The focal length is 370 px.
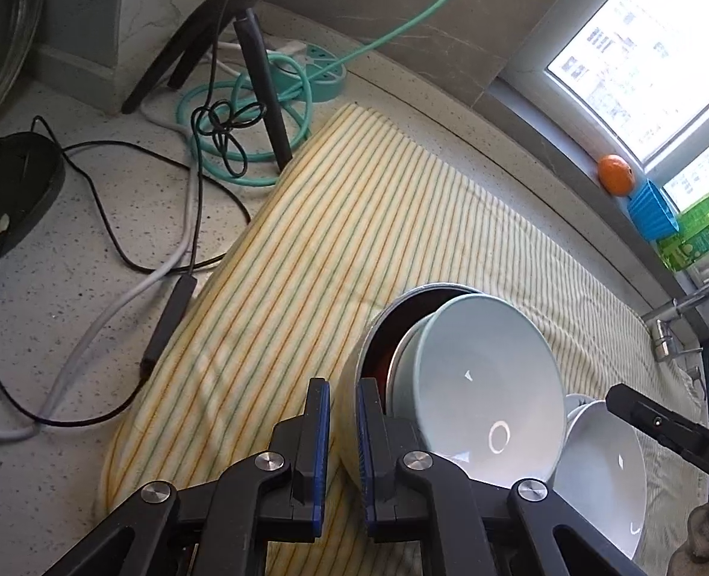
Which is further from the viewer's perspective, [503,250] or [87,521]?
[503,250]

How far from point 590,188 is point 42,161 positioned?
0.72m

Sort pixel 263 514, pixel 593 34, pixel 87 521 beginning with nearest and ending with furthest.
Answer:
pixel 263 514 → pixel 87 521 → pixel 593 34

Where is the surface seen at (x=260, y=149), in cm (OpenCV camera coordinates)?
(-9.1, -13.6, 33.7)

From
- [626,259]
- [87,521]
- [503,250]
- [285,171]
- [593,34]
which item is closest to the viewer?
[87,521]

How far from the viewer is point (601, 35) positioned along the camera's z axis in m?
0.41

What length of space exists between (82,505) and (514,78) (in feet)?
2.46

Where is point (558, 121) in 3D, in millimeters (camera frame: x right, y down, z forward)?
(366, -296, 540)

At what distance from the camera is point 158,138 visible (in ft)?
0.97

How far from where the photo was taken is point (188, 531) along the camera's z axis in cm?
6.2

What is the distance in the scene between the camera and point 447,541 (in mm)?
55

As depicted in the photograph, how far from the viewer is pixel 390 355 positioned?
0.558 feet

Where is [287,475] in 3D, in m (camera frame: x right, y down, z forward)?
(-0.015, 0.042, 0.075)

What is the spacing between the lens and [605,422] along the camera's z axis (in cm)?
27.2

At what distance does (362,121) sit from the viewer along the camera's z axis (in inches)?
14.45

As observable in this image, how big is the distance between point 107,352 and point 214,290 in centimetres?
8.7

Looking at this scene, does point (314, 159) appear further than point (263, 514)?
Yes

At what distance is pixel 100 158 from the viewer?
0.26 meters

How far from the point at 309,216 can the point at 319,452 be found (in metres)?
0.22

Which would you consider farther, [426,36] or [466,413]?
[426,36]

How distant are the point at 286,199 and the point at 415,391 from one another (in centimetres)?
18.4

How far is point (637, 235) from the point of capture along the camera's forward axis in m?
0.53

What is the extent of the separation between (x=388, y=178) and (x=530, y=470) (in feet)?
0.91
